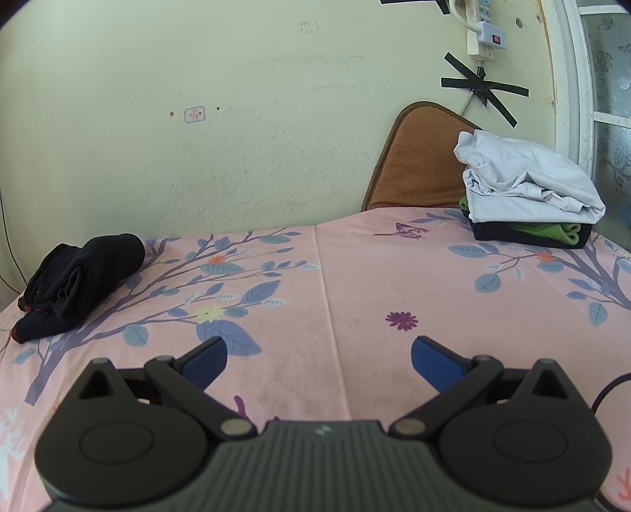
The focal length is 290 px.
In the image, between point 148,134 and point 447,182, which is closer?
point 148,134

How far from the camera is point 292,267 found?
1.093 feet

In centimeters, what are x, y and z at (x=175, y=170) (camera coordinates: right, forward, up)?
(-22.9, 40.1, 15.7)

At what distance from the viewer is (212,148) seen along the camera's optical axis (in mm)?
397

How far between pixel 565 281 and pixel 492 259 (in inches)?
3.63

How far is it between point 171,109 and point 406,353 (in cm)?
45.0

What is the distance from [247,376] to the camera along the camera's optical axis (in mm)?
186

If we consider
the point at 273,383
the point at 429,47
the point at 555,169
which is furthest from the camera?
the point at 429,47

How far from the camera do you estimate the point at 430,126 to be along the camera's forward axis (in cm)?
41.3

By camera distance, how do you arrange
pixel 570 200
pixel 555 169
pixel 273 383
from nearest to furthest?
pixel 273 383, pixel 570 200, pixel 555 169

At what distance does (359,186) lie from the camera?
461 millimetres

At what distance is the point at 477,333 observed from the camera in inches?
7.93

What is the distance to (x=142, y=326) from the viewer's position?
23.8 cm

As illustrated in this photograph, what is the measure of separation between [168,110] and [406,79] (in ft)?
1.241

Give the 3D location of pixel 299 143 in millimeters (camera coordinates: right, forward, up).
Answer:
(-34, 417, 193)

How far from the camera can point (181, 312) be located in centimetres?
26.0

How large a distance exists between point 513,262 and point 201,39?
52.5 centimetres

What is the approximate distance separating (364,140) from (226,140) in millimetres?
214

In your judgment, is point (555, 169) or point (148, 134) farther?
point (148, 134)

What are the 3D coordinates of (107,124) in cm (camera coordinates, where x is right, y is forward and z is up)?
(-35.1, 34.1, 23.9)

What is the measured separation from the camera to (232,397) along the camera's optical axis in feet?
0.559

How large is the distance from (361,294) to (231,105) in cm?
33.4

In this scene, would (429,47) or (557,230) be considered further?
(429,47)
